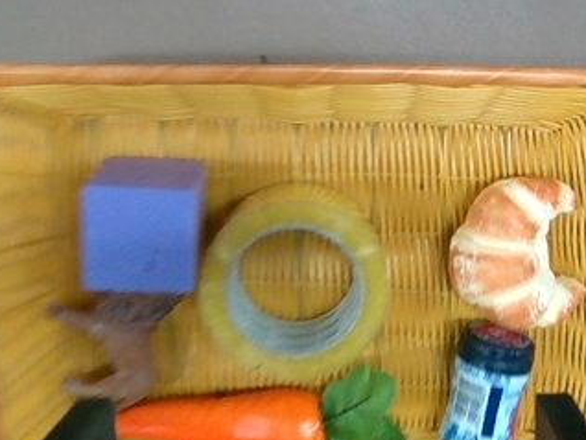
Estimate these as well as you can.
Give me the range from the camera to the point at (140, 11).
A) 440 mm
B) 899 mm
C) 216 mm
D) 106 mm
A) 440 mm
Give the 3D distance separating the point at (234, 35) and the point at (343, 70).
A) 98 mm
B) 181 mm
A) 98 mm
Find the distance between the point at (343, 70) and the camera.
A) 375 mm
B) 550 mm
A) 375 mm
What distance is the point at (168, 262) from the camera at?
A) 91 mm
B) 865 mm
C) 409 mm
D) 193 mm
C) 409 mm
